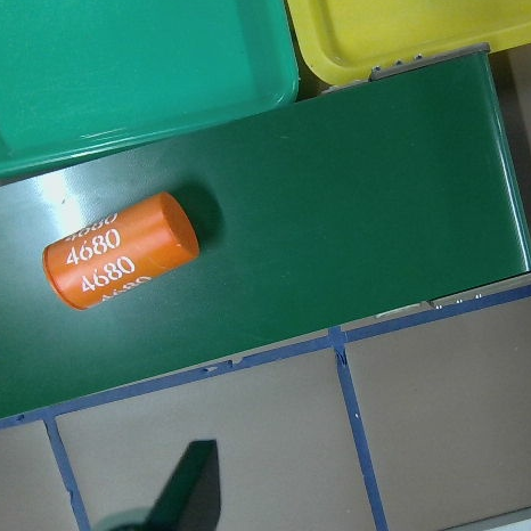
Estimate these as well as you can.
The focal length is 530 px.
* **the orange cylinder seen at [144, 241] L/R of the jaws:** left
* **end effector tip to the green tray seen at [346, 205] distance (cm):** 21.1
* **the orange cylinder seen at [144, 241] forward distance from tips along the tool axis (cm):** 16.9
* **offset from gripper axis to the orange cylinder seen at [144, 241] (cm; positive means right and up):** (-13.0, 4.9)
